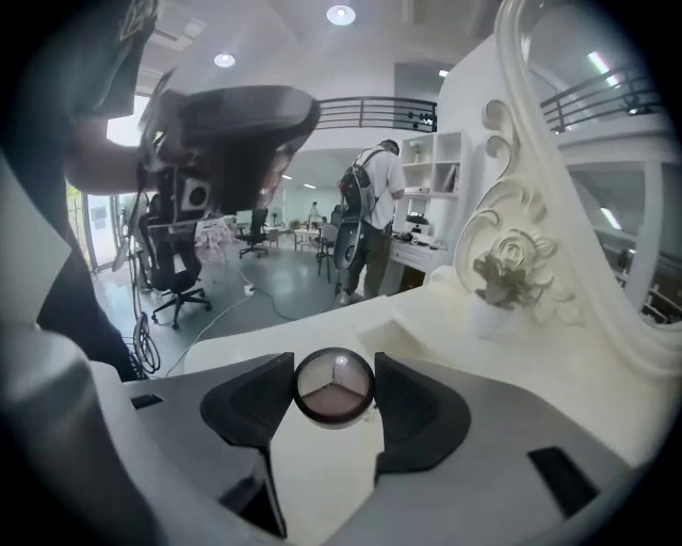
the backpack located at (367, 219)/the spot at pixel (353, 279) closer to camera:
the backpack located at (367, 219)
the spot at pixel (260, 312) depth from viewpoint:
1.53 metres
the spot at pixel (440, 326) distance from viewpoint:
0.18 metres
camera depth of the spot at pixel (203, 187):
0.11 metres
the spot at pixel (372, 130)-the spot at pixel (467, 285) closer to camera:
the spot at pixel (467, 285)
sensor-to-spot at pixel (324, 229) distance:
2.43 metres
